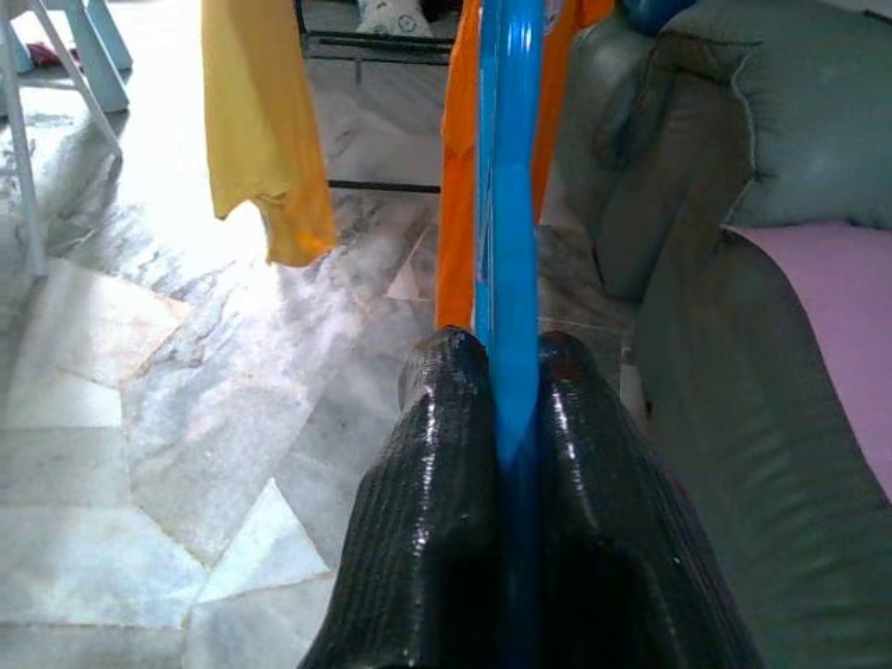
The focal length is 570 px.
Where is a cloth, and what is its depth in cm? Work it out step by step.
Position in the image: (265, 152)
Edge pixels: (207, 141), (315, 121)
Apparent size = sqrt((315 - 207)^2 + (141 - 121)^2) = 110 px
True size: about 14.8 cm
Distance = focal length * true size / apparent size = 570 * 14.8 / 110 = 76.7 cm
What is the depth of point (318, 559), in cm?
77.8
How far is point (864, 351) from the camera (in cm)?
50.3
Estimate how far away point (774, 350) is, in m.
0.570
